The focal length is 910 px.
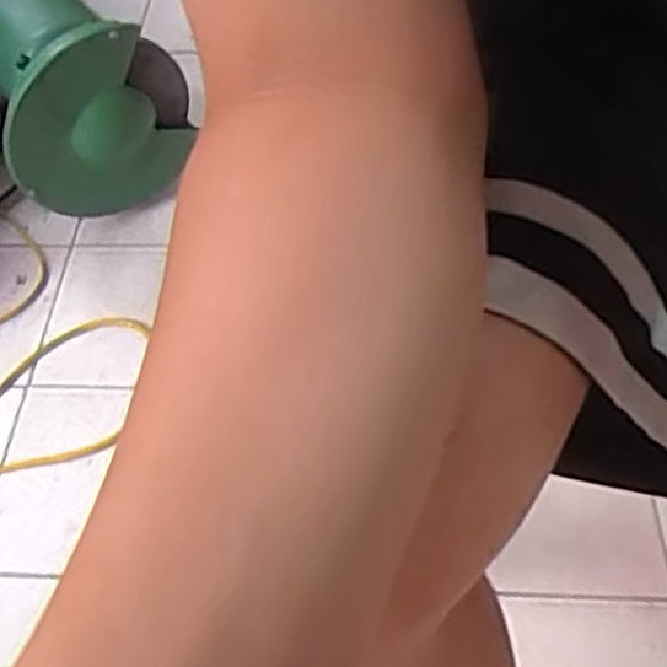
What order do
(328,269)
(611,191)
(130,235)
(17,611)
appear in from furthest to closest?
(130,235) → (17,611) → (611,191) → (328,269)

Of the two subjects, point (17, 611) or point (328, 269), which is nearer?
point (328, 269)

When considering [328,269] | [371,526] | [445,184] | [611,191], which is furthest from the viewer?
[611,191]

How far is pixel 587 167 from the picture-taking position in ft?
1.381

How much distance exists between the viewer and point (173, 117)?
993mm

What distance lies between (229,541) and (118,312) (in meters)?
0.819

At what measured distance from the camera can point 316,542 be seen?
0.188 metres

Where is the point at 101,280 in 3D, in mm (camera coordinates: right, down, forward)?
(-257, -59, 999)

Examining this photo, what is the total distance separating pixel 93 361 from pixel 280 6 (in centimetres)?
73.6

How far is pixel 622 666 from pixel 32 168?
0.688 metres

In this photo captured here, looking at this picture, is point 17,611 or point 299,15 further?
point 17,611

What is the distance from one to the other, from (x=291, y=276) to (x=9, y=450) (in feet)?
2.368

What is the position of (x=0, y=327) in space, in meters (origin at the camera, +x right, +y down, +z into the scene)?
(-0.352, -0.007, 0.955)

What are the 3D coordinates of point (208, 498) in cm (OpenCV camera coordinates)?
(-2.5, 3.3, 18.7)

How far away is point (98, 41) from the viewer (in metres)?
0.867

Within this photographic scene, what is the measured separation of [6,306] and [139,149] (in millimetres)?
222

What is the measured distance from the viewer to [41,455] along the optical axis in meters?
0.873

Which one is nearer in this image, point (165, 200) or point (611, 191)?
point (611, 191)

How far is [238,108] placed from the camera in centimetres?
26.9

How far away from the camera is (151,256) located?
102.9 centimetres

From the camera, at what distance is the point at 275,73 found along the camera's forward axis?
25.6 cm

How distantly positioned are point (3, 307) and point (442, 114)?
2.619 feet

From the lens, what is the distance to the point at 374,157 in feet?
0.829
